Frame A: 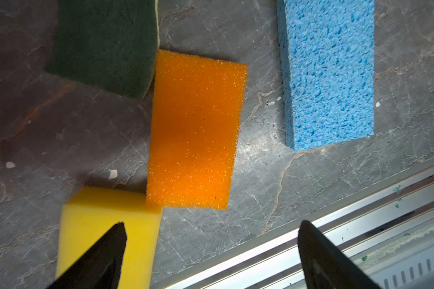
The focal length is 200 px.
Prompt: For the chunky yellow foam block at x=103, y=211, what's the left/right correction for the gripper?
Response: About 8 cm left, I think.

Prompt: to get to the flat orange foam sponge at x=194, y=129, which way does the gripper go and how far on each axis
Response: Move the gripper 1 cm left, 1 cm up and 7 cm forward.

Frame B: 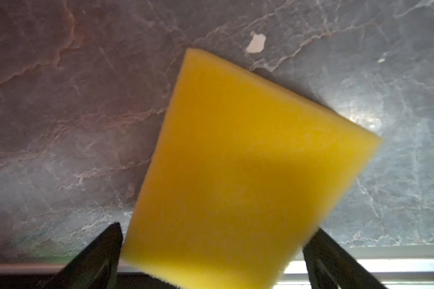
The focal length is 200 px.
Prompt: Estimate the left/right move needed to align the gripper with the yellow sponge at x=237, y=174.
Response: Probably 1 cm right.

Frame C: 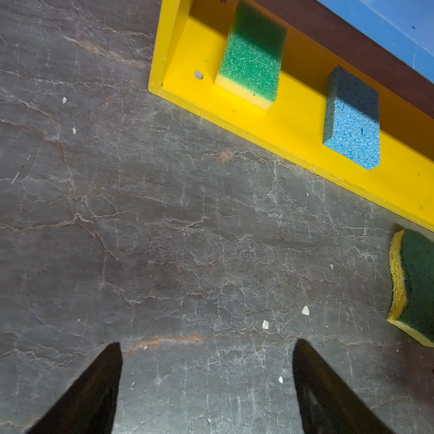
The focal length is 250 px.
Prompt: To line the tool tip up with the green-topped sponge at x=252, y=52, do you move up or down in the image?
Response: Looks like up.

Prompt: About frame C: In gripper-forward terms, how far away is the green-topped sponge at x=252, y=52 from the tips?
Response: 25 cm.

